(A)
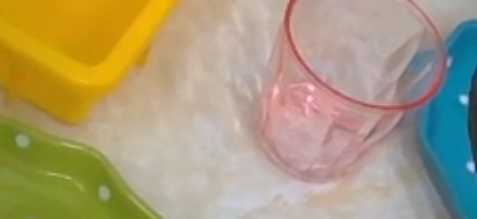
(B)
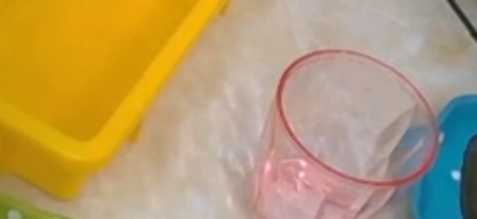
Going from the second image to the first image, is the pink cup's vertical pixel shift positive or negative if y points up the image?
Positive
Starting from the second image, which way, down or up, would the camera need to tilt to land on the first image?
Down
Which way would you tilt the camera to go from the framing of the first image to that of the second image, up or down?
Up
